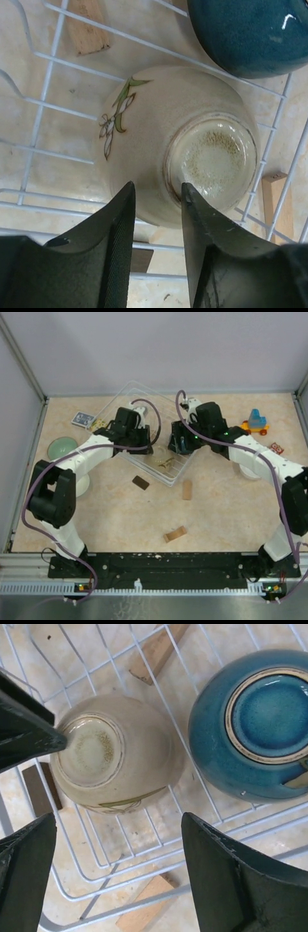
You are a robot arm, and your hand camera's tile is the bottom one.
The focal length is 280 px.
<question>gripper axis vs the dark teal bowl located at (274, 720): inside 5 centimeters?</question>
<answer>nope</answer>
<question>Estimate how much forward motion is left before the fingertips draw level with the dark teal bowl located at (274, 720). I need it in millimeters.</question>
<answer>I'd say 60 millimeters.</answer>
